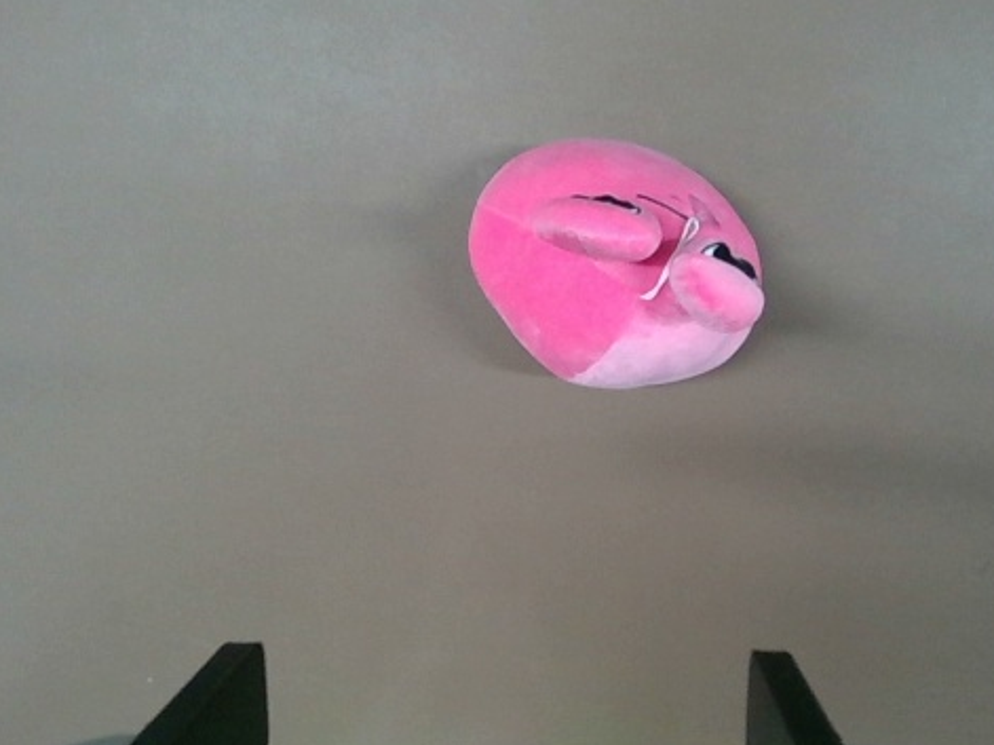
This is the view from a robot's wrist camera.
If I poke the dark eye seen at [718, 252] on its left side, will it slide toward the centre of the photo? No.
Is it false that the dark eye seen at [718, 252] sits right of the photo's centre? No.
